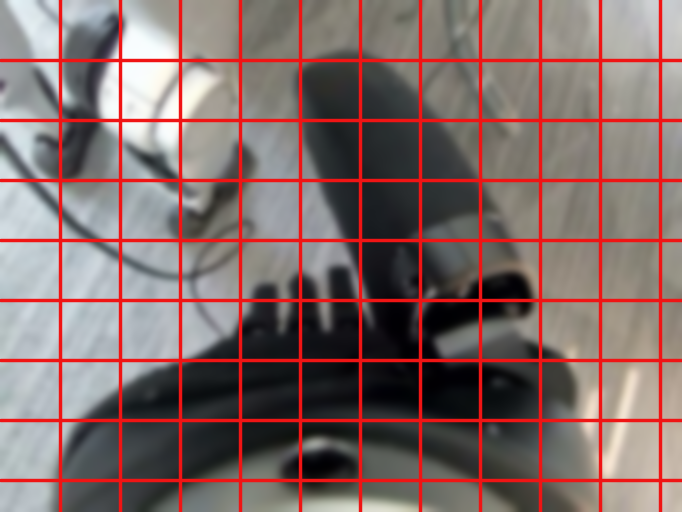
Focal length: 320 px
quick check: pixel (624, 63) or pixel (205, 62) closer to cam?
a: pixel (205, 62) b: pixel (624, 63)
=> a
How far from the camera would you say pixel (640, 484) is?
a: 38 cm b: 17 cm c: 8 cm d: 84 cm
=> d
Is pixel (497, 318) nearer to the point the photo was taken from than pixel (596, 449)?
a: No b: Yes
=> b
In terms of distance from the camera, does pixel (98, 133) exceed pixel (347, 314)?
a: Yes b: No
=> a
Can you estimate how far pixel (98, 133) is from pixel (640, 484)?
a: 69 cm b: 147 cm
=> b
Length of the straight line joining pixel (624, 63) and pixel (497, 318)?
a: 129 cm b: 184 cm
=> a
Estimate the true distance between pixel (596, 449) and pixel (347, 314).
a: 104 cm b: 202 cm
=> a
